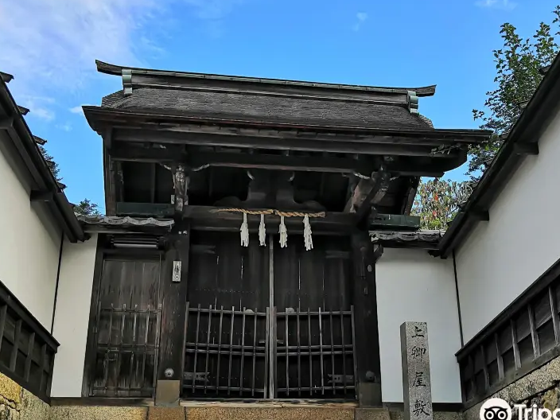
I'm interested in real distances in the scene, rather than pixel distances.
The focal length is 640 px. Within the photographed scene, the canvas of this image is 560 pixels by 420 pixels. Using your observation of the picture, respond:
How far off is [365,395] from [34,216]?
4814 millimetres

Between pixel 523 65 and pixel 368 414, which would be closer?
pixel 368 414

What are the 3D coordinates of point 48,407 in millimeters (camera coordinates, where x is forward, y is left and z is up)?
(7977, 2864, -2444)

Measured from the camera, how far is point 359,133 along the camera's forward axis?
309 inches

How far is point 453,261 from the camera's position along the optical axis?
9.31 meters

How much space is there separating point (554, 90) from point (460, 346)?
417cm

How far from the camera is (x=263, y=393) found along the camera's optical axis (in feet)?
28.8

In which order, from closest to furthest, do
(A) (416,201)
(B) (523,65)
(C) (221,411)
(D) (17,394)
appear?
(D) (17,394) < (C) (221,411) < (B) (523,65) < (A) (416,201)

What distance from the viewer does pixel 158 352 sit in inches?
342

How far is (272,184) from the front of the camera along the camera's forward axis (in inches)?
361

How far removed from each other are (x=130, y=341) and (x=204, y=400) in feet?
4.31

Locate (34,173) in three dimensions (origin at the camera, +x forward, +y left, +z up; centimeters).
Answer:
(707, 268, 40)

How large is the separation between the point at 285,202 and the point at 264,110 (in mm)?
1583

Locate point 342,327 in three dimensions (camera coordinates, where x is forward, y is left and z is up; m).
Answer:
(9.18, -0.90, -1.69)

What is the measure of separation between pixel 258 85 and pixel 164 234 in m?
3.15

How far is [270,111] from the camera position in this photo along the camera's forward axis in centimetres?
980

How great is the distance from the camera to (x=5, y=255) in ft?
21.9

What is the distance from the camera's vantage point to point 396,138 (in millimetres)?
7915

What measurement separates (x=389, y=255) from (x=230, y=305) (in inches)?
96.4

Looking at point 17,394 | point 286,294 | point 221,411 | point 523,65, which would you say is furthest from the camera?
point 523,65

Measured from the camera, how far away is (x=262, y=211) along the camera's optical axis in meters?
9.26

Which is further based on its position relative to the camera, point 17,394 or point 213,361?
point 213,361

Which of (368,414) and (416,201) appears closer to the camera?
(368,414)
